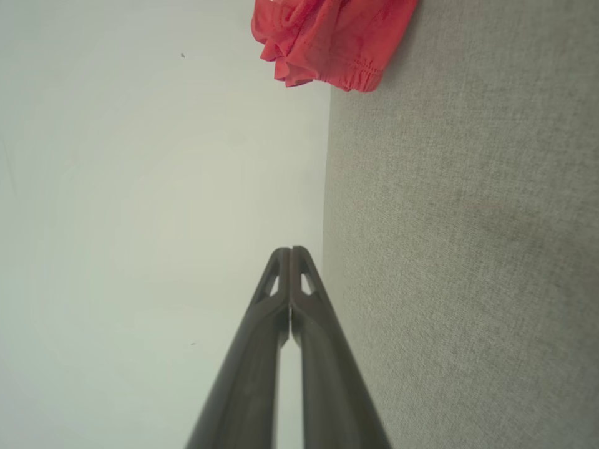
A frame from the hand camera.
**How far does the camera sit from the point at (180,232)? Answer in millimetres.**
542 millimetres

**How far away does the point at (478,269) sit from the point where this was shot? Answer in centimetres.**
13.7 centimetres

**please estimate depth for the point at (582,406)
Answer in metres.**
0.095 metres

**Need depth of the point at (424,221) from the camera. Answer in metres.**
0.175 metres

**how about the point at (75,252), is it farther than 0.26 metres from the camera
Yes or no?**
yes

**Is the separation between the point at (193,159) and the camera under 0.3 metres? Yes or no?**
no

